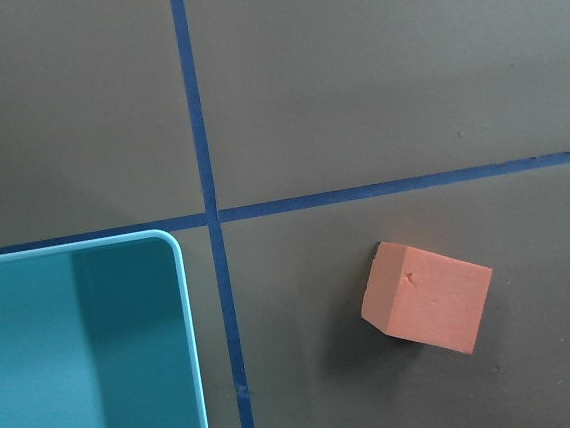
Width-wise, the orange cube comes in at 3.2 inches.
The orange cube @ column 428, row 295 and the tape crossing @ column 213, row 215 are 6.5 inches apart.
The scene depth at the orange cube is 12.3 inches.
